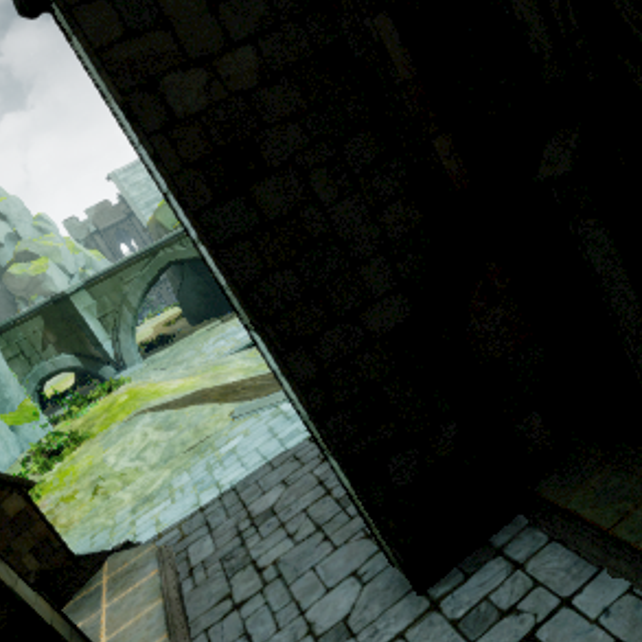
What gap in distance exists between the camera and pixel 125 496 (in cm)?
1828

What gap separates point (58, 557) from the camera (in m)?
13.4

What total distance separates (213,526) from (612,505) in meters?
8.31

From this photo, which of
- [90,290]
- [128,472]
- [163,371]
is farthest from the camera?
[90,290]

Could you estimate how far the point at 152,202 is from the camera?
68.8 m

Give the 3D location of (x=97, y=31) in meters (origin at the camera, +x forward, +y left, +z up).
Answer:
(6.93, 2.00, 2.70)

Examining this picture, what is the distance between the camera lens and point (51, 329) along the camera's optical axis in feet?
117

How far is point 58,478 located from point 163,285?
46607 millimetres

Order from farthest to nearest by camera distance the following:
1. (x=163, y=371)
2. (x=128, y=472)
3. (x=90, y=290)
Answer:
(x=90, y=290)
(x=163, y=371)
(x=128, y=472)

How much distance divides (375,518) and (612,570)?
262cm

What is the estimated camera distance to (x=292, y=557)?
35.4 ft

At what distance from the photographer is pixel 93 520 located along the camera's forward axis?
58.7ft

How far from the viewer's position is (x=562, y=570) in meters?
7.20

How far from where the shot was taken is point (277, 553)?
36.8 feet

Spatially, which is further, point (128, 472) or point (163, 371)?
point (163, 371)

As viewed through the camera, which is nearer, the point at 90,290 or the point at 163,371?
the point at 163,371

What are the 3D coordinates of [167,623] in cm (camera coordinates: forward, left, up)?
(1067, 204, -428)

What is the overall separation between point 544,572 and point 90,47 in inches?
273

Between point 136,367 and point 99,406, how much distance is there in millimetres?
11310

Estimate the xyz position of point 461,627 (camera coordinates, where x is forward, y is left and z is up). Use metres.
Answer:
(7.36, -1.53, -3.24)

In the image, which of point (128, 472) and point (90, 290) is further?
point (90, 290)

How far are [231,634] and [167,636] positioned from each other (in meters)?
0.93

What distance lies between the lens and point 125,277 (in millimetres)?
36408
